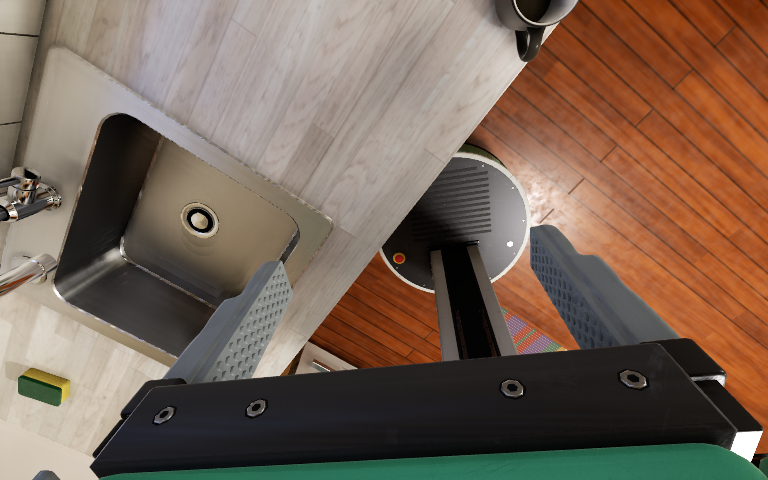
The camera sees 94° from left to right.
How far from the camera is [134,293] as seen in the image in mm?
861

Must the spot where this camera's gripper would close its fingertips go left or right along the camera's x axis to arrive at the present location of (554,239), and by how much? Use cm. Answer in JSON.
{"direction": "right", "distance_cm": 5.6}

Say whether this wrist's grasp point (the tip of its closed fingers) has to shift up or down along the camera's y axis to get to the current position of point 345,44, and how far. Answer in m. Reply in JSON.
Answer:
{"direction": "up", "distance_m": 0.293}

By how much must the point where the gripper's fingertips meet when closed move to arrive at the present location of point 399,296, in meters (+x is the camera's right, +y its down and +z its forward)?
(0.069, 0.272, 1.634)

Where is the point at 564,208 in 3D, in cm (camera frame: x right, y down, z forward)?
(77.7, -13.6, 154.8)

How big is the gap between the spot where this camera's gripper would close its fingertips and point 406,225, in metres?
1.173

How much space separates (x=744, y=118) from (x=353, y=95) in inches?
64.36

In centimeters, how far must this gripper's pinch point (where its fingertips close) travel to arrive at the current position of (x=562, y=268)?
6.7

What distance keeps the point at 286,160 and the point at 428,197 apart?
754mm

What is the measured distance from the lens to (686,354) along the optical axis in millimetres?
79

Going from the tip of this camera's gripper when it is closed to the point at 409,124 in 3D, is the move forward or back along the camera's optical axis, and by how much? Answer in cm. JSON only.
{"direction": "forward", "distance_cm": 39.8}

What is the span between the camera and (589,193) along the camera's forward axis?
1.513 meters

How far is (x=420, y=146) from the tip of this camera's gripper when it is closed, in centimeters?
44.4

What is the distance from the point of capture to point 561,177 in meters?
1.491

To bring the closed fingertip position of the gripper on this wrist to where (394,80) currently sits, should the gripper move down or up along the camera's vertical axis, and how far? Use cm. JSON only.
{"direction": "up", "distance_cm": 24.8}

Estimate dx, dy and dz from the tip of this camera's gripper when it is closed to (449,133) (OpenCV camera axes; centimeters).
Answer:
(9.4, -17.8, 40.0)

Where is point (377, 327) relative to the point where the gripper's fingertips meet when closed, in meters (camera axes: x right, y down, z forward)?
(-0.043, 0.450, 1.727)

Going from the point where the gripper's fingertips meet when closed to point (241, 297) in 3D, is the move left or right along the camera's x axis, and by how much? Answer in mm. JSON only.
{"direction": "left", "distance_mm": 64}

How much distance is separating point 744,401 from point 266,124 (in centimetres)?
277.6

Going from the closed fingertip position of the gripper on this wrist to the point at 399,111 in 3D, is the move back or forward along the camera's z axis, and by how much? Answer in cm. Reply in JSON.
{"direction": "forward", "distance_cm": 39.0}
